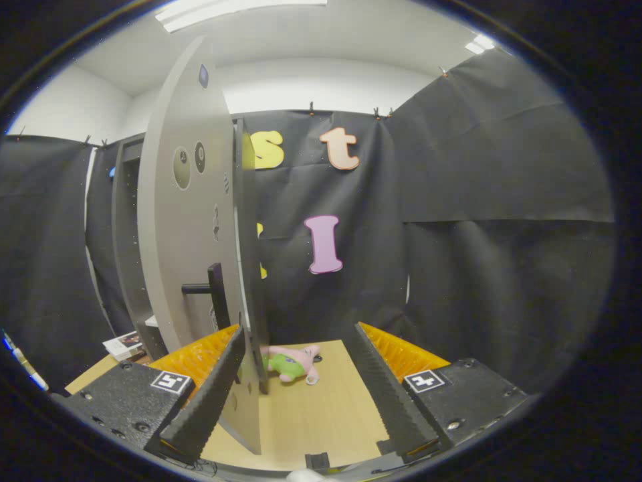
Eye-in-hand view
How far does the camera sit from the spot at (395, 237)? (in cm) -> Approx. 103.9 cm.
If I'm looking through this camera, how far away is the spot at (326, 374)? (in cm) -> Approx. 66.4 cm.
What's the z-distance of the spot at (424, 144) from the camera? (in cm) -> Approx. 78.4 cm.
How far does the camera sit from the spot at (392, 318)? (in cm) -> Approx. 106.2 cm.
Estimate the camera's range to the spot at (275, 225). (in cm) -> Approx. 98.4 cm.
Quick one: depth of the spot at (296, 260)? (in cm) -> Approx. 100.8 cm.
distance from camera to the spot at (383, 149)? (in cm) -> Approx. 102.1 cm.
